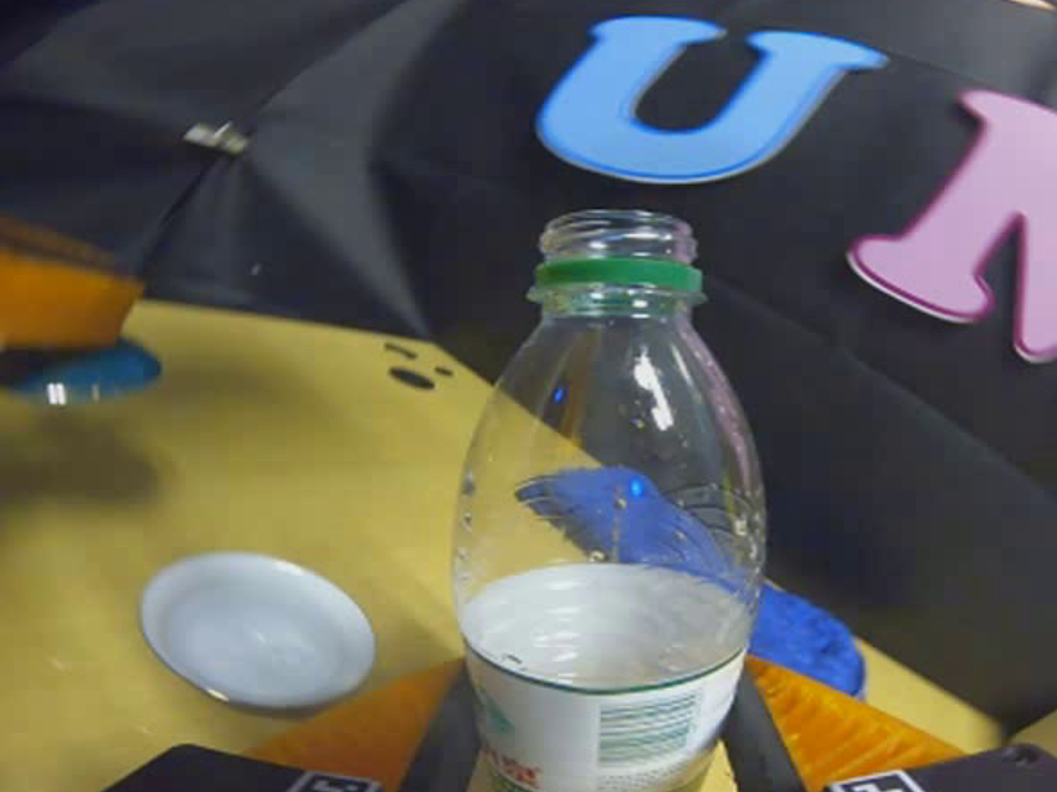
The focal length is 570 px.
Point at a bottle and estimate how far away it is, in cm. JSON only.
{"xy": [612, 506], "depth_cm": 9.8}
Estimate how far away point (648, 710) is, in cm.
9.9
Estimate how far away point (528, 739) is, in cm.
10.5
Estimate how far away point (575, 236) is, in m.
0.10
